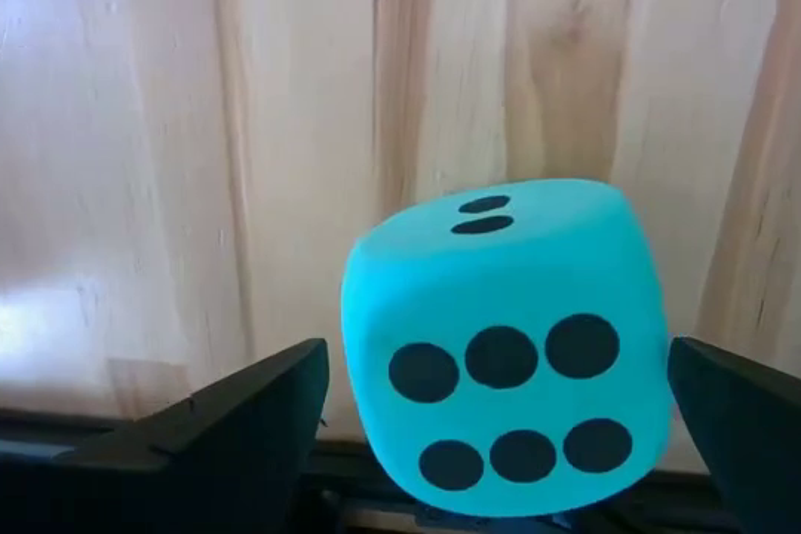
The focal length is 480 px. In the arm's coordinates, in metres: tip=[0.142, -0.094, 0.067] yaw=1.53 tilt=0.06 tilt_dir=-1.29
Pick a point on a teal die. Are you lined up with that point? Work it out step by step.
Teal die: at (508, 356)
Spot straight below the gripper: (502, 355)
Offset right in the image ≈ 0.002 m
Offset up in the image ≈ 0.001 m
Image right, in the arm's axes = (cos(yaw), sin(yaw)) = (cos(1.53), sin(1.53)) = (0.041, 0.999)
Image up, in the arm's axes = (-sin(yaw), cos(yaw)) = (-0.999, 0.041)
Move = offset right × image right + offset up × image up = 0.002 × (0.041, 0.999) + 0.001 × (-0.999, 0.041) = (-0.001, 0.002) m
Target = tip + move = (0.142, -0.094) + (-0.001, 0.002) = (0.141, -0.092) m
Length of the move = √((-0.001)² + 0.002²) = 0.002 m
Lined up (within 0.02 m)? 0.002 < 0.02, so yes
